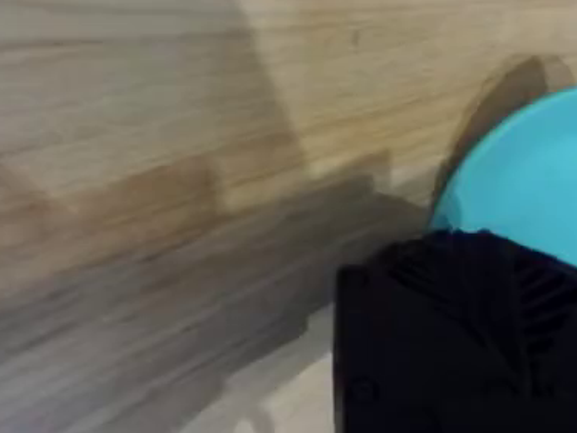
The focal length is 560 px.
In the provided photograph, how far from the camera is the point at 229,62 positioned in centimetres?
12.2

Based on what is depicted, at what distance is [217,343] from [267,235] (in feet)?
0.108

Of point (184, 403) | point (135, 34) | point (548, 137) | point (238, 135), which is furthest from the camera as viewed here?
point (548, 137)

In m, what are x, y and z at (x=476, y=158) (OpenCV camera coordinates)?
(0.067, -0.021, 0.196)

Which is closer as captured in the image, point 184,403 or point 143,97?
point 143,97

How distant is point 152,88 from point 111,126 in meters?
0.011

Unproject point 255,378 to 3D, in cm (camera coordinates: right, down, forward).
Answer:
(-1.0, 4.9, 17.3)

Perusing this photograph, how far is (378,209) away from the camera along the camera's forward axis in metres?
0.178

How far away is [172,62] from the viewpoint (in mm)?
113

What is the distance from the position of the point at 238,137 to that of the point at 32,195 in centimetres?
4.6

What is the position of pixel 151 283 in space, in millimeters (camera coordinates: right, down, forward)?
(-32, 15, 133)

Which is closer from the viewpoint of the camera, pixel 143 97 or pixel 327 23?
pixel 143 97

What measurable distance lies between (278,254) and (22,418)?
7.1cm

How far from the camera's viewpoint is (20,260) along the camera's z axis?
0.111 m

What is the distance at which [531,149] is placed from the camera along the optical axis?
19.5 centimetres

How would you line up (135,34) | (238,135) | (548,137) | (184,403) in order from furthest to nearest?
(548,137) > (184,403) > (238,135) > (135,34)

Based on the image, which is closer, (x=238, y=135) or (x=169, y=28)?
(x=169, y=28)

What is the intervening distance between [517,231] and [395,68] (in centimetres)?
9.0

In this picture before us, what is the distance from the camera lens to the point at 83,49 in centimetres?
10.2

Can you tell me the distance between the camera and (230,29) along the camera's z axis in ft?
0.389

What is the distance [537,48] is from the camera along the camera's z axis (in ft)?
0.662

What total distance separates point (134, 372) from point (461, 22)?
136 millimetres

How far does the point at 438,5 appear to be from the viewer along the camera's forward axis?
0.516ft
